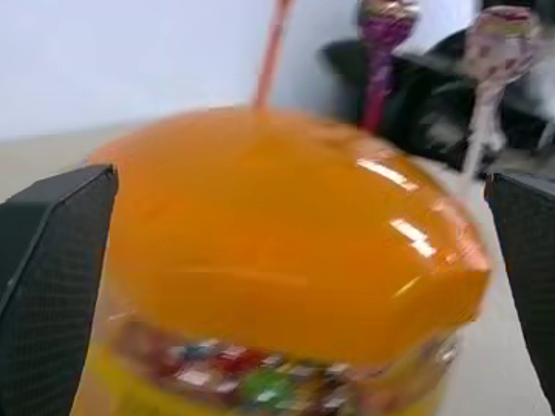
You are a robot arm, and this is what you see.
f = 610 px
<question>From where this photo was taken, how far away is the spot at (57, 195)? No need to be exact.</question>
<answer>8 centimeters</answer>
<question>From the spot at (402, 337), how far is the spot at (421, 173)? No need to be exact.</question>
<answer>6 centimeters</answer>
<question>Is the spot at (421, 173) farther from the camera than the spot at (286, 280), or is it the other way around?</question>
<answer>The spot at (421, 173)</answer>
